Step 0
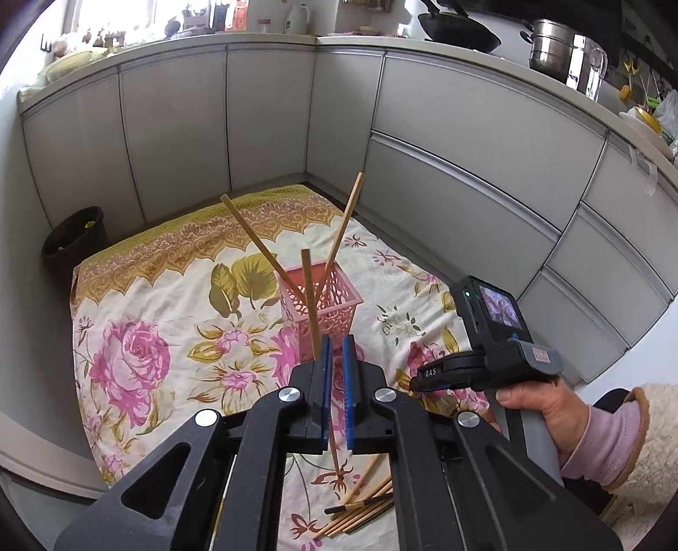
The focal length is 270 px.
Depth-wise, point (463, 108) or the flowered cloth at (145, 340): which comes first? flowered cloth at (145, 340)
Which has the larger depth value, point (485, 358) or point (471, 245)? point (471, 245)
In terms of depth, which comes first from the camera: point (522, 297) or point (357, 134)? point (522, 297)
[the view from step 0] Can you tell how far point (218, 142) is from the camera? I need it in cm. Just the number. 88.2
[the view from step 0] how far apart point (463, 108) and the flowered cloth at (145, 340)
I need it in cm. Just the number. 90.6
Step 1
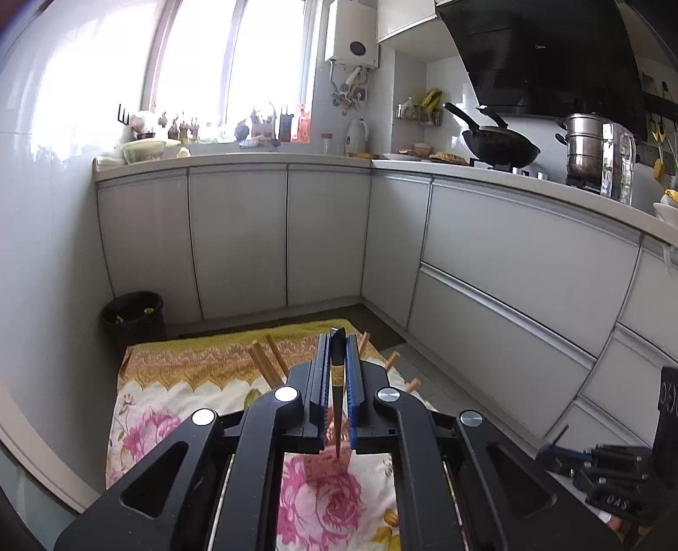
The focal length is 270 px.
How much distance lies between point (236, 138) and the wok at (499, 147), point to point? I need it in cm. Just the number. 137.9
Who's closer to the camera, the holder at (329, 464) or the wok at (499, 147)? holder
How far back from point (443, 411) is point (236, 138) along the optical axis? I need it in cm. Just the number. 54.5
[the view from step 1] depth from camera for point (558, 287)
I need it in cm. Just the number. 51.2
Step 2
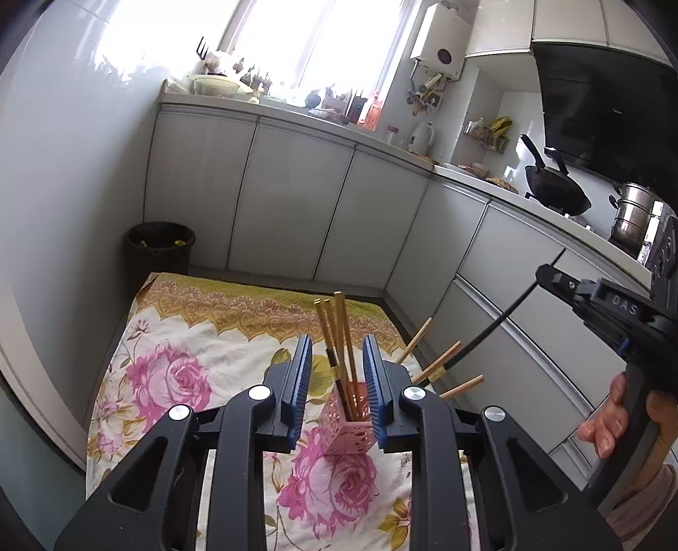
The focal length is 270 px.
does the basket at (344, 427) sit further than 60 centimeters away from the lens No
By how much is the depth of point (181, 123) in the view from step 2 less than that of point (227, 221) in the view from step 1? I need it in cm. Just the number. 24.2
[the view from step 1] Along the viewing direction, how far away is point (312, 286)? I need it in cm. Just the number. 127.5
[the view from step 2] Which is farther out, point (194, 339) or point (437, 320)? point (437, 320)
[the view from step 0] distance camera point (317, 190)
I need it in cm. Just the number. 129.2
